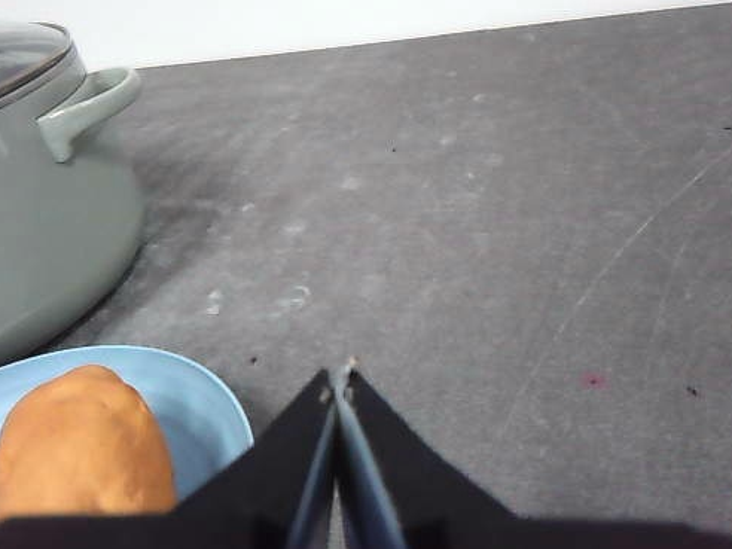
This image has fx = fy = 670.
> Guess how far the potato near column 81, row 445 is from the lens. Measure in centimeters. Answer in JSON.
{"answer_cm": 22.1}
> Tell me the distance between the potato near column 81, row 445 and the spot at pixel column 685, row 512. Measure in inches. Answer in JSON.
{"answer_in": 8.0}
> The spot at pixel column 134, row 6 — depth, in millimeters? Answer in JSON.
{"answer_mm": 774}
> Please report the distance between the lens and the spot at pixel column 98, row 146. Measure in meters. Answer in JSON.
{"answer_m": 0.356}
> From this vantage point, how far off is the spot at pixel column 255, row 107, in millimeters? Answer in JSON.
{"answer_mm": 634}
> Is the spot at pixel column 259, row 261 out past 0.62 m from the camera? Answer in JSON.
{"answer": false}
